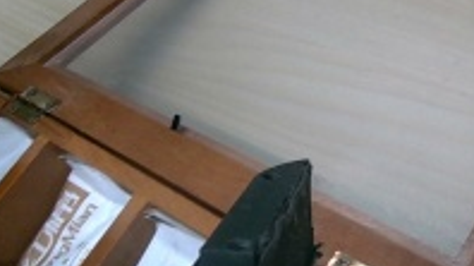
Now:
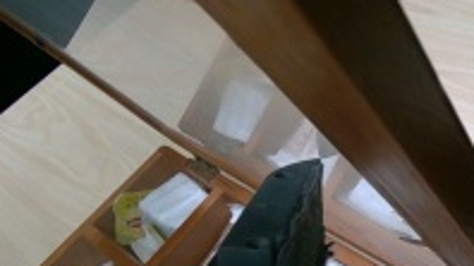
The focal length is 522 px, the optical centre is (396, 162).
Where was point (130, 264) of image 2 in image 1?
out of view
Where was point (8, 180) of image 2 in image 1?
out of view
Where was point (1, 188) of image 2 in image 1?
out of view
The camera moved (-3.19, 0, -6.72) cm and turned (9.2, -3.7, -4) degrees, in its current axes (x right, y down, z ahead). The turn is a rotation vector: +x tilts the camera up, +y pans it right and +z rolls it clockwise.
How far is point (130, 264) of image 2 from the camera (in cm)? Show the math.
In image 1: out of view, so can't triangulate
Depth by eye ≈ 26.8 cm
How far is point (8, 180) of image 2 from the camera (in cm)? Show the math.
In image 1: out of view, so can't triangulate
Depth by eye ≈ 42.7 cm
